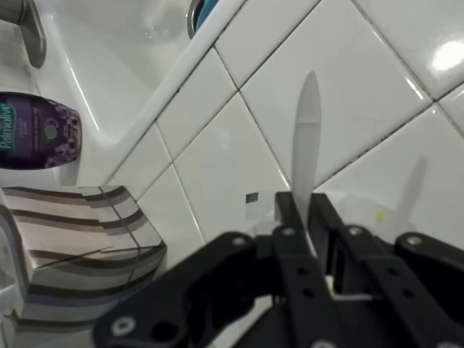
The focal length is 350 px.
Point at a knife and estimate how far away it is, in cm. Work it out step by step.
Position in the image: (307, 130)
Edges: (292, 147), (319, 150)
Apparent size = √((319 - 292)² + (150 - 147)²) = 27 px
Actual size ≈ 1.3 cm
Depth = focal length · actual size / apparent size = 350 · 1.3 / 27 = 16.9 cm
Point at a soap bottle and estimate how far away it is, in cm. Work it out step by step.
Position in the image: (25, 130)
Edges: (5, 92), (5, 168)
Apparent size = 168 - 92 = 76 px
Actual size ≈ 9.7 cm
Depth = focal length · actual size / apparent size = 350 · 9.7 / 76 = 44.7 cm
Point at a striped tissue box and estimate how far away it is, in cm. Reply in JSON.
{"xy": [83, 251], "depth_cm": 32.2}
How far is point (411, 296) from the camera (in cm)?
8.7
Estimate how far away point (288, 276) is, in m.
0.095
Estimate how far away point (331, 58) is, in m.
0.256
